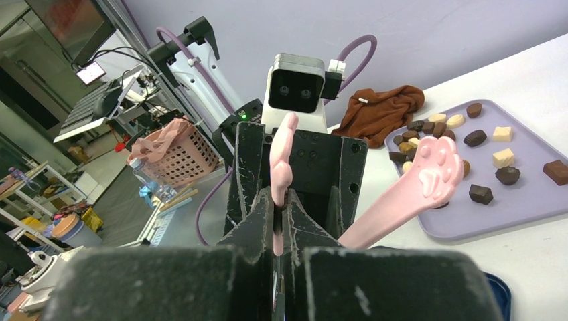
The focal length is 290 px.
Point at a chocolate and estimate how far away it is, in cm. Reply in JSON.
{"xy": [476, 137], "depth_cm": 51.2}
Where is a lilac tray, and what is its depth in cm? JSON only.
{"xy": [527, 202], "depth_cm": 40.4}
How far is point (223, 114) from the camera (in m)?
0.397
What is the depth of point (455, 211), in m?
0.447
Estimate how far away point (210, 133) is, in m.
0.892
